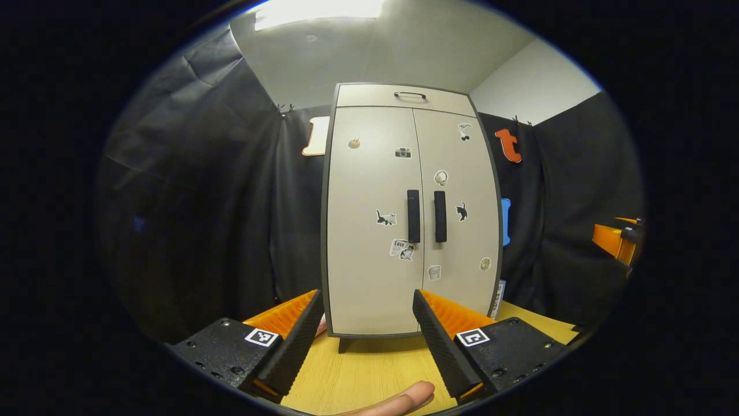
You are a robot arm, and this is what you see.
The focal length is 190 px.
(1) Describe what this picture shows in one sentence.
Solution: A wide-angle view past two black and orange gripper fingers shows a pale cabinet with dark edges and stickers on its front, standing on a yellowish wood surface with black sheeting around it.
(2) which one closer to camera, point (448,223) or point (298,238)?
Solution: Point (448,223).
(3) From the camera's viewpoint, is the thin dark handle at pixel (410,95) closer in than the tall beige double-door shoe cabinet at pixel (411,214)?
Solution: No.
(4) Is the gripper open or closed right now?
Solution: It's open
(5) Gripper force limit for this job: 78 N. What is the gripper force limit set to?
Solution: 78 N
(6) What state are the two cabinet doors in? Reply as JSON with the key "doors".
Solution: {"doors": "shut"}
